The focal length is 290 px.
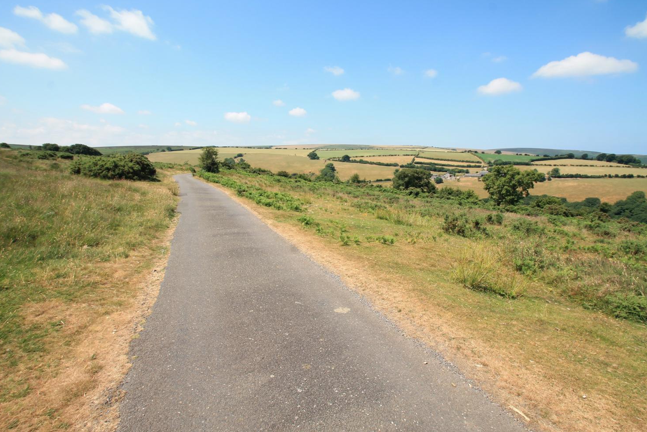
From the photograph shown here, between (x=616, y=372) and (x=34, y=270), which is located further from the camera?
(x=34, y=270)

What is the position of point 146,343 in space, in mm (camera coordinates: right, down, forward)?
(-2496, 1795, 4144)

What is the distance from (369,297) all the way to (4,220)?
30.4ft

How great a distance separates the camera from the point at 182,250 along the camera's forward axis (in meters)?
8.76

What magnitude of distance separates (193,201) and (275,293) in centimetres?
1554

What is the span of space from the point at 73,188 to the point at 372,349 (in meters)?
15.8

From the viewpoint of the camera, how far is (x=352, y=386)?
3.38 meters

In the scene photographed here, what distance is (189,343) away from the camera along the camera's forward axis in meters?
4.17

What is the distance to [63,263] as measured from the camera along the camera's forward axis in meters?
6.44

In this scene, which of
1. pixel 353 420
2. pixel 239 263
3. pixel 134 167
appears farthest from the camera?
pixel 134 167

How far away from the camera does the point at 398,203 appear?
90.4 feet

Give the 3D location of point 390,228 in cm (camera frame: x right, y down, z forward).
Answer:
(300, 56, 1318)

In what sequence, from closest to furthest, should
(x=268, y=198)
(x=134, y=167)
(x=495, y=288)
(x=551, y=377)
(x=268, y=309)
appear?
(x=551, y=377) → (x=268, y=309) → (x=495, y=288) → (x=268, y=198) → (x=134, y=167)

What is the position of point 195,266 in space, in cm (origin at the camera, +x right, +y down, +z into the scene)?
(-320, 128, 739)

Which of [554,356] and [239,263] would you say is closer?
[554,356]

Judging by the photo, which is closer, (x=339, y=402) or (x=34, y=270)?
(x=339, y=402)

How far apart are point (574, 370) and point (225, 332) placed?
476cm

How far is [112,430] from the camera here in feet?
8.95

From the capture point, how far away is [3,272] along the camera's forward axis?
5.60 metres

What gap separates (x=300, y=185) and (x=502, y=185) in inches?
1441

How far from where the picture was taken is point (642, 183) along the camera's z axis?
58.2 m

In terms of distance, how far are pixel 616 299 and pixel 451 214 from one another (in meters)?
13.1

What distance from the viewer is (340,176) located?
76555 millimetres
